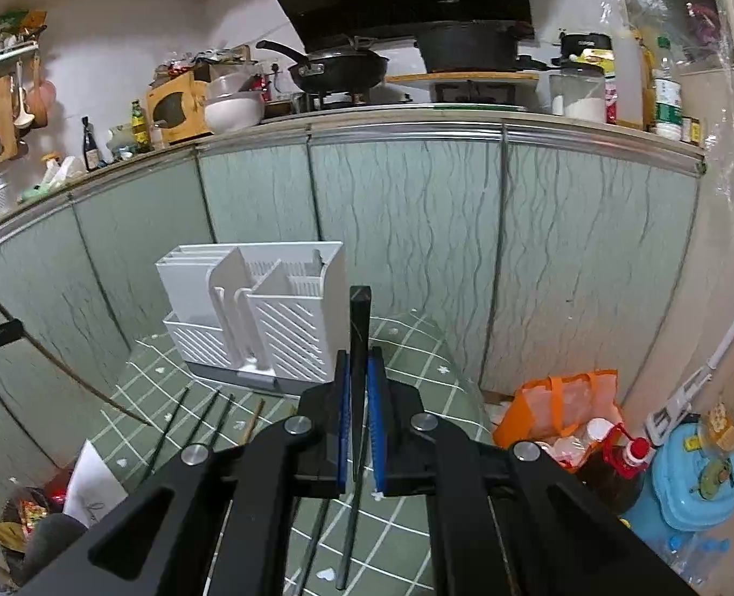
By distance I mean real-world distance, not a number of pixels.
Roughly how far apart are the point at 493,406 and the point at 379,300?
447 millimetres

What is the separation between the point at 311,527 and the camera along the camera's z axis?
0.261m

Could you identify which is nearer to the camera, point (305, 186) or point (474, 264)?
point (474, 264)

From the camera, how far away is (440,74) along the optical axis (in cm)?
65.6

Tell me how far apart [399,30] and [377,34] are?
89 millimetres

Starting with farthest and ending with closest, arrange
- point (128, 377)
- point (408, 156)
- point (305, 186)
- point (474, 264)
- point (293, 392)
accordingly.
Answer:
point (305, 186) > point (474, 264) > point (408, 156) > point (128, 377) > point (293, 392)

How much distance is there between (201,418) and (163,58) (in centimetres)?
164.8

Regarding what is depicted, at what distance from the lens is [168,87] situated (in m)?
0.986

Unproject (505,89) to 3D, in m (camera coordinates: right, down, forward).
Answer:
(0.389, -0.565, 0.717)

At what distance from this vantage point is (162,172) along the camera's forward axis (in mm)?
801

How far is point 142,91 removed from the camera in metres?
1.026

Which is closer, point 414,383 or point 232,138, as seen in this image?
point 414,383

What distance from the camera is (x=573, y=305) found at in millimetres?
618

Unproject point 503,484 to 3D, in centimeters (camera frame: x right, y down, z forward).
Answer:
(3.3, 4.6, 6.7)

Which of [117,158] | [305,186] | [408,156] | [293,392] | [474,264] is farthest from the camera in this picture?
[117,158]

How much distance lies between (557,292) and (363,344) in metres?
0.651

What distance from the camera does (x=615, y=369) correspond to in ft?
2.079

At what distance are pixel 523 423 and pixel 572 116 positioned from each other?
2.005 ft

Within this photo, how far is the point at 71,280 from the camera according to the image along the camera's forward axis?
23.64 inches

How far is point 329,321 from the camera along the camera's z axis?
33.6 centimetres

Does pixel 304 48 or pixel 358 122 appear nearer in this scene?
pixel 358 122

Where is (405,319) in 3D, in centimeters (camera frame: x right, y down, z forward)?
(6.3, 3.6, 54.6)

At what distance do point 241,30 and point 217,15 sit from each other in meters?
0.232
